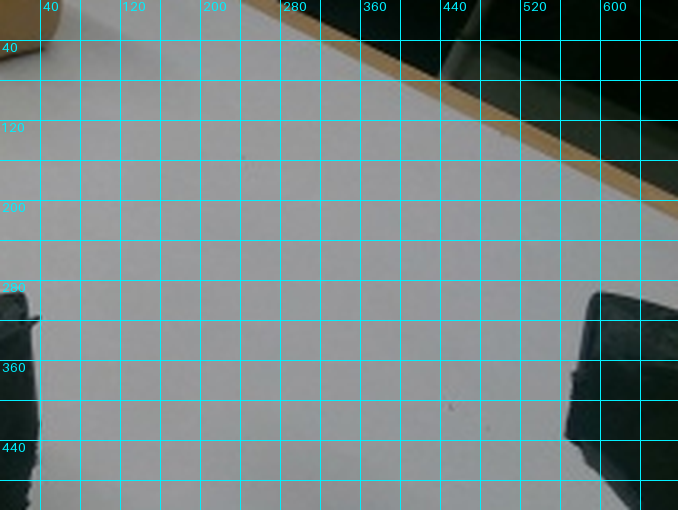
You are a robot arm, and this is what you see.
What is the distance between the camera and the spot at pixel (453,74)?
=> 64.7 inches.
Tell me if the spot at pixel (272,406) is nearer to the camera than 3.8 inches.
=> No.
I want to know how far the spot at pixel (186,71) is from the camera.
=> 12.6 inches.
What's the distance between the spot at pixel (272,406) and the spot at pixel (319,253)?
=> 3.0 inches.
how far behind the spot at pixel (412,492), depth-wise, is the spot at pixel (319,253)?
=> 2.7 inches.
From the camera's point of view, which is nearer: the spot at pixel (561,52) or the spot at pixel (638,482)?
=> The spot at pixel (638,482).
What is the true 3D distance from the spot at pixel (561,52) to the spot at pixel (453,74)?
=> 9.3 inches.
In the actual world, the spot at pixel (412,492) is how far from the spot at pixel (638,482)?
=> 3.7 inches.
